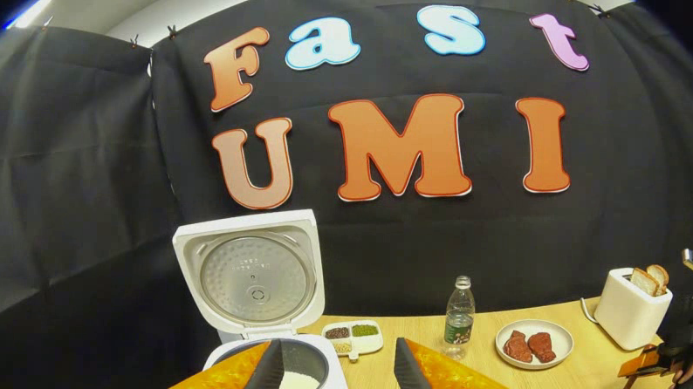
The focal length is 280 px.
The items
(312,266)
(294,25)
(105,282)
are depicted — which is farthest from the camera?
(294,25)

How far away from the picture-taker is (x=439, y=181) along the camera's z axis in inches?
26.91

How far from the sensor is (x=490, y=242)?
642 mm

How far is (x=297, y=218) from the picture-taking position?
42.0 cm

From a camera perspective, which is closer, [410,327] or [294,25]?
[410,327]

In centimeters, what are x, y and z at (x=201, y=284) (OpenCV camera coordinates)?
(-25.7, 17.3, 41.8)

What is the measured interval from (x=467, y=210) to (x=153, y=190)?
1.050m

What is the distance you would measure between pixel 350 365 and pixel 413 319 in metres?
0.267

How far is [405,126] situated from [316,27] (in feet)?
1.594

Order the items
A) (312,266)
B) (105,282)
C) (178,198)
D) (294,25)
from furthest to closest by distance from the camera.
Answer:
(178,198) → (294,25) → (105,282) → (312,266)

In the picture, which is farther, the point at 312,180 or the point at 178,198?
the point at 178,198

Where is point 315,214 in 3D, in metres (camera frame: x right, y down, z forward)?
(-0.092, 0.066, 0.827)

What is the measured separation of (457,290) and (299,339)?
1.080 feet

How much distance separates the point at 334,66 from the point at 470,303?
0.776 metres

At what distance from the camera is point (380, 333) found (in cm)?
64.5

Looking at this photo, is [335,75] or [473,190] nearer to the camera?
[473,190]

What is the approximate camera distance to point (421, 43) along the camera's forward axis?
65.3cm

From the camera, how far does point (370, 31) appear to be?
2.288ft

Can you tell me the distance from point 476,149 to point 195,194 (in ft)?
3.291

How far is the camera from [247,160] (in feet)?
2.945

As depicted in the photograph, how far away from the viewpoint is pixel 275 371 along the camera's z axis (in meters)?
0.111

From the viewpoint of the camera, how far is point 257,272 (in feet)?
1.439

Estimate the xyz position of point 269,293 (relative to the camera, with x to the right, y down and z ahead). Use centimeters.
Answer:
(-13.8, 19.7, 45.2)
